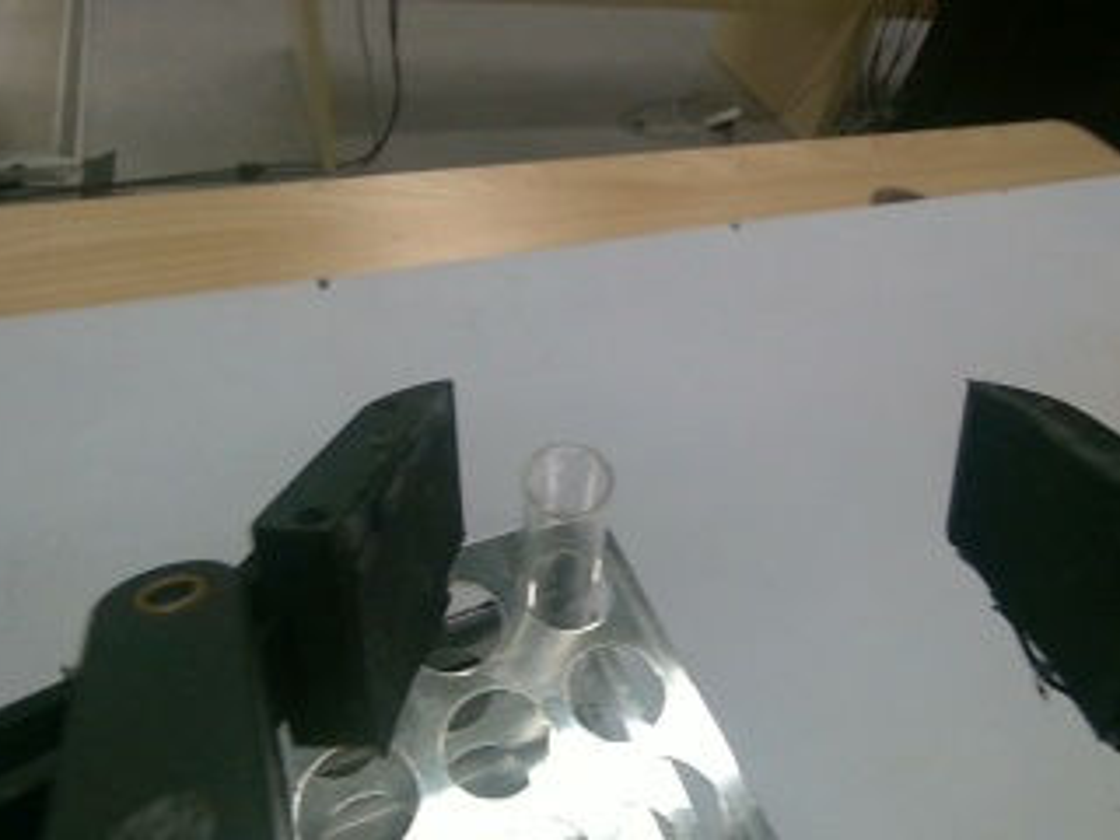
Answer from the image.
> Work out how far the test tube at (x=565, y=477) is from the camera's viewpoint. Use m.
~0.126 m
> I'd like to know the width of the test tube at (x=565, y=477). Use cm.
~1.4 cm
